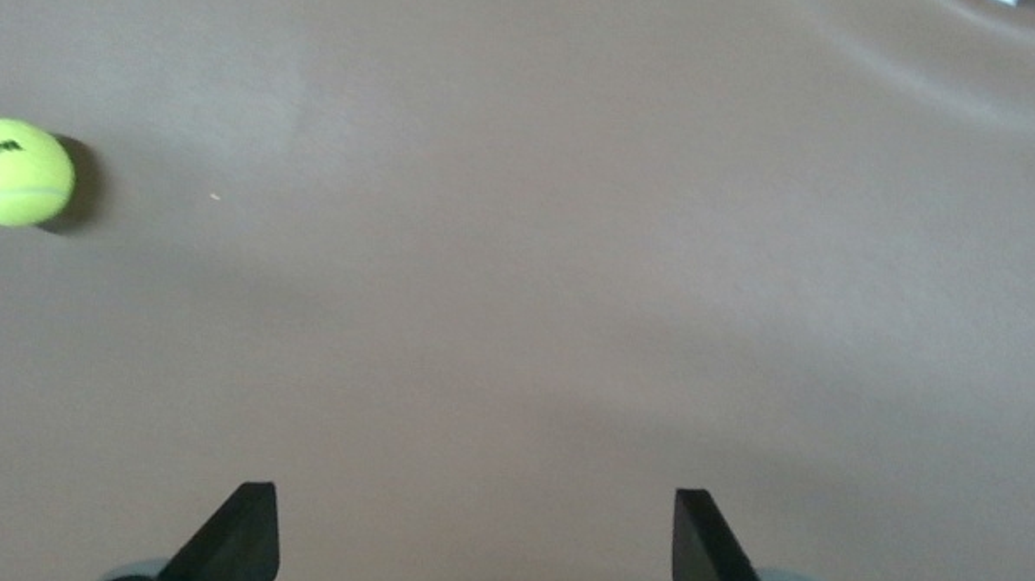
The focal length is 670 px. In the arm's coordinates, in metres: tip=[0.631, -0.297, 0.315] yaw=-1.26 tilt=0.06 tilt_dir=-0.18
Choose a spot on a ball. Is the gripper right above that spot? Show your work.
Ball: at (14, 167)
Where the gripper would land: (493, 341)
Gap right in the image ≈ -0.295 m
Gap up in the image ≈ 0.123 m
Image right, in the arm's axes = (cos(yaw), sin(yaw)) = (cos(-1.26), sin(-1.26)) = (0.306, -0.952)
Image up, in the arm's axes = (-sin(yaw), cos(yaw)) = (0.952, 0.306)
Move = gap right * image right + gap up * image up = -0.295 * (0.306, -0.952) + 0.123 * (0.952, 0.306) = (0.027, 0.318) m
Goal = tip + move = (0.631, -0.297) + (0.027, 0.318) = (0.658, 0.021) m
Length of the move = sqrt(0.027^2 + 0.318^2) = 0.319 m
Lined up (within 0.02 m)? 0.319 >= 0.02, so no
